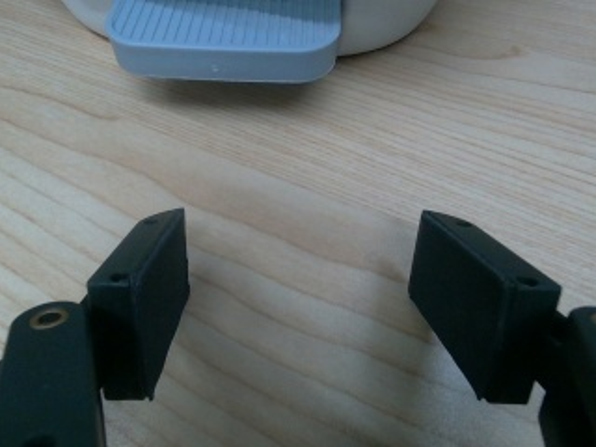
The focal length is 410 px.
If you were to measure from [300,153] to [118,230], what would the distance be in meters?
0.06

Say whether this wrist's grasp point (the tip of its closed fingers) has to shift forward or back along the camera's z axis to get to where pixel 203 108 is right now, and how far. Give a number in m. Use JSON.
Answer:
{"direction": "forward", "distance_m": 0.027}

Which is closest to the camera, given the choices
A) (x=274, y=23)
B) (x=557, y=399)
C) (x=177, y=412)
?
(x=557, y=399)

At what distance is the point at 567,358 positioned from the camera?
6.5cm

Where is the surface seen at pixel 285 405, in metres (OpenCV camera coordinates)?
(-0.003, 0.043, 0.096)

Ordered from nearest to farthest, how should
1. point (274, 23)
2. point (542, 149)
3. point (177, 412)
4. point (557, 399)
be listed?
point (557, 399), point (177, 412), point (274, 23), point (542, 149)

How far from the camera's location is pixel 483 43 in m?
0.17

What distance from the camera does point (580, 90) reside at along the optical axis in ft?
0.52

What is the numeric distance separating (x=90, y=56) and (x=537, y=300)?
16.2cm

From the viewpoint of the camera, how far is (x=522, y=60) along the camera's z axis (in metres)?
0.16

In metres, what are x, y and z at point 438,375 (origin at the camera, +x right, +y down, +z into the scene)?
(0.034, 0.038, 0.103)

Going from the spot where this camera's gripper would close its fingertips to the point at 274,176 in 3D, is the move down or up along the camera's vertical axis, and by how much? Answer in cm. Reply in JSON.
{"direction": "up", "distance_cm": 2.4}

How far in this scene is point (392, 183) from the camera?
5.12 inches

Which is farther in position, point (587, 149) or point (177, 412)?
point (587, 149)

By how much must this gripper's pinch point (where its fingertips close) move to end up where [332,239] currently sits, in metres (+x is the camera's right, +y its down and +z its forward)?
(0.012, -0.004, 0.006)

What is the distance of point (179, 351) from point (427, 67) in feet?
0.44

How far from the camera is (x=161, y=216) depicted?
0.277 ft

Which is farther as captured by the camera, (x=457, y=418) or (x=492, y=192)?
(x=492, y=192)

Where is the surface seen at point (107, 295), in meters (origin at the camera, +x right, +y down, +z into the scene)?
(-0.030, 0.011, 0.061)

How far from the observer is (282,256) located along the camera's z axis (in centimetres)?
11.5

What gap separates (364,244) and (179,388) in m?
0.06

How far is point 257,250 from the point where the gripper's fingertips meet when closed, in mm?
10

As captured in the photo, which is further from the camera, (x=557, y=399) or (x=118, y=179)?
(x=118, y=179)

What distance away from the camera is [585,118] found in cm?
15.0

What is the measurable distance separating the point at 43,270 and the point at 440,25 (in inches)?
6.78

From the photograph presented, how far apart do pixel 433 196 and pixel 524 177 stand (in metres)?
0.03

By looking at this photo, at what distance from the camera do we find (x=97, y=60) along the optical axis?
0.15 meters
